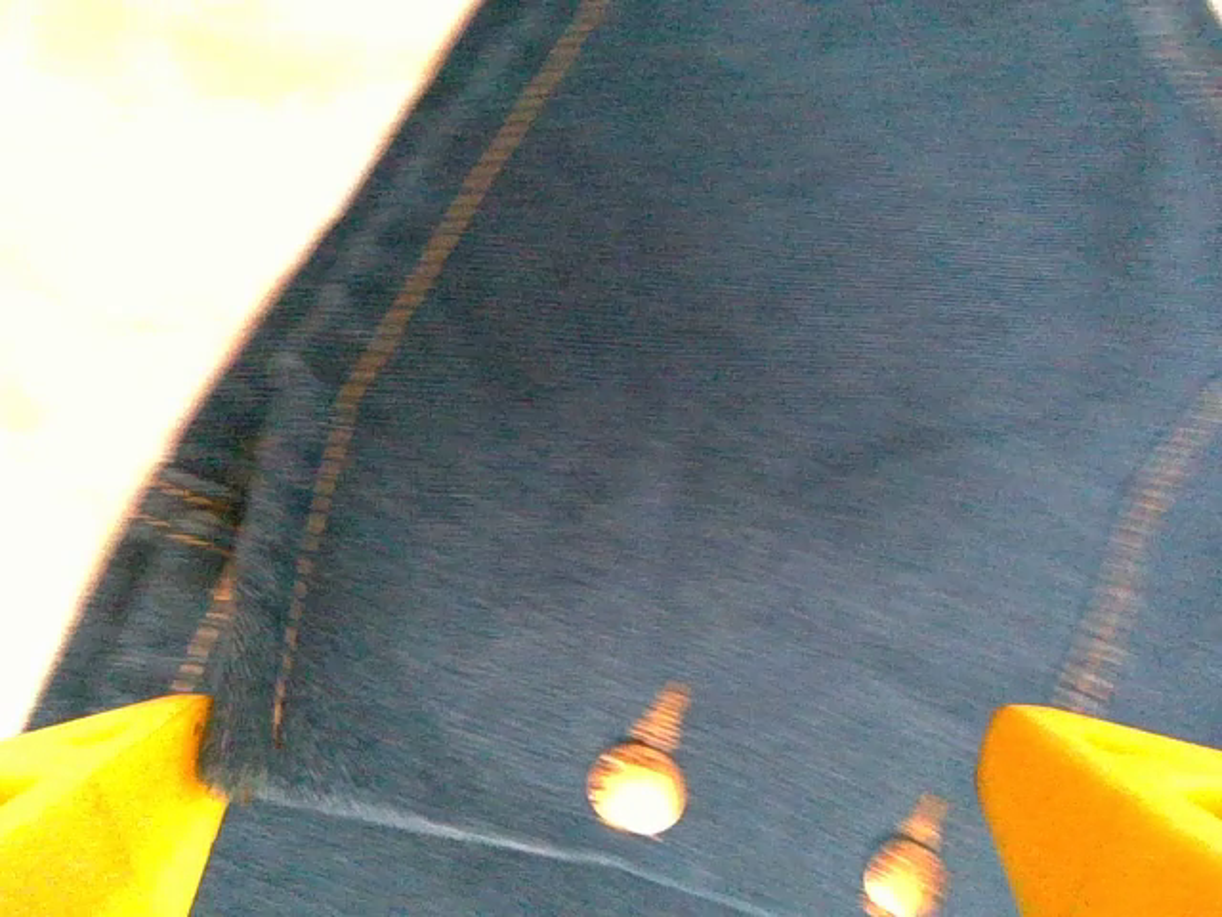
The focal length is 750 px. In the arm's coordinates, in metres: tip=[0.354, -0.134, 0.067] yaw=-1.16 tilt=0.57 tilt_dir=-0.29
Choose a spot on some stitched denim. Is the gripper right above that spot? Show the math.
Stitched denim: at (753, 354)
Going straight down, the gripper lands at: (495, 634)
Error right in the picture ≈ 0.055 m
Error up in the picture ≈ 0.057 m
Picture right, in the arm's axes = (cos(yaw), sin(yaw)) = (cos(-1.16), sin(-1.16)) = (0.399, -0.917)
Picture up, in the arm's axes = (-sin(yaw), cos(yaw)) = (0.917, 0.399)
Move = error right × picture right + error up × picture up = 0.055 × (0.399, -0.917) + 0.057 × (0.917, 0.399) = (0.074, -0.028) m
Goal = tip + move = (0.354, -0.134) + (0.074, -0.028) = (0.428, -0.162) m
Length of the move = √(0.074² + (-0.028)²) = 0.079 m
Lined up (within 0.02 m)? 0.079 ≥ 0.02, so no
